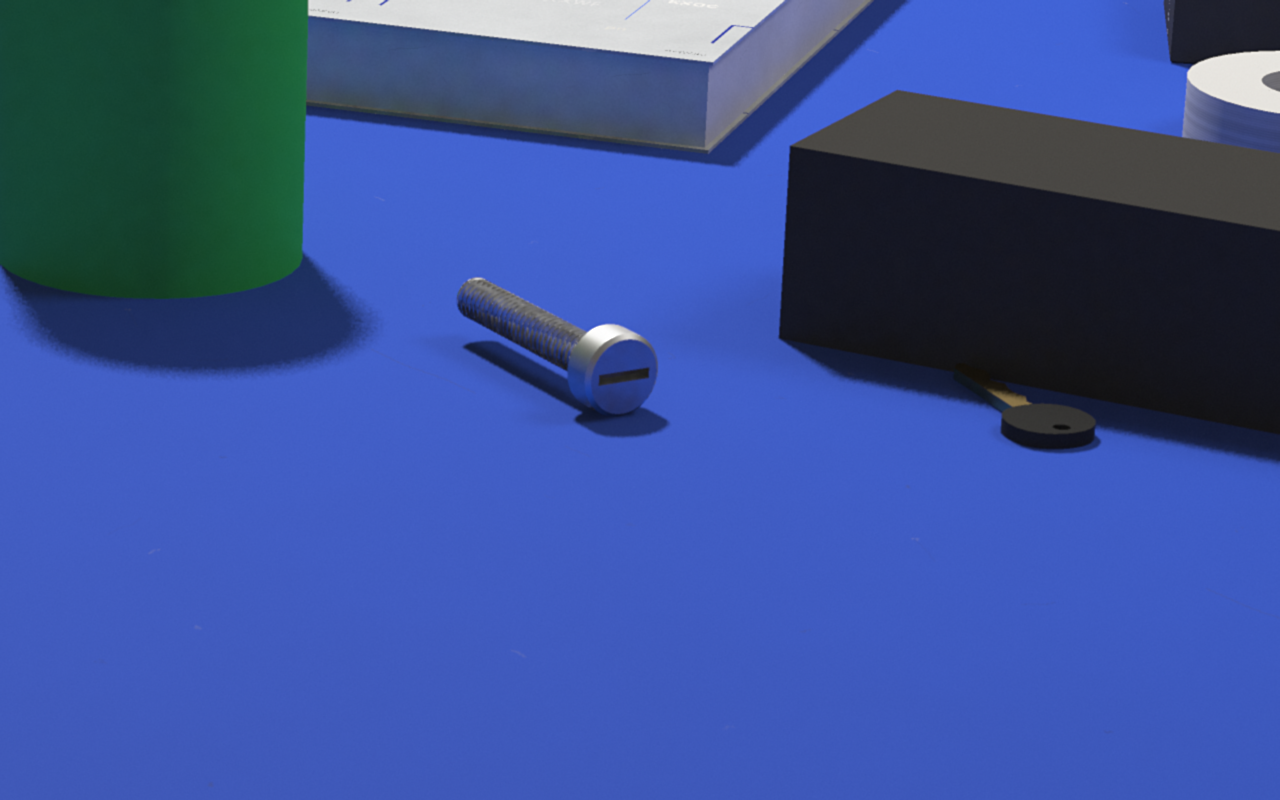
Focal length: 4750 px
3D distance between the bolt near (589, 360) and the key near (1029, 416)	3.8 in.
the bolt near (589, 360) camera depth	40.4 in.
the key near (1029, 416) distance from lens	40.8 in.
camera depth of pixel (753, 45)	50.5 in.
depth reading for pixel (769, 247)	45.8 in.
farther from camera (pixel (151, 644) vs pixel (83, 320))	Pixel (83, 320).
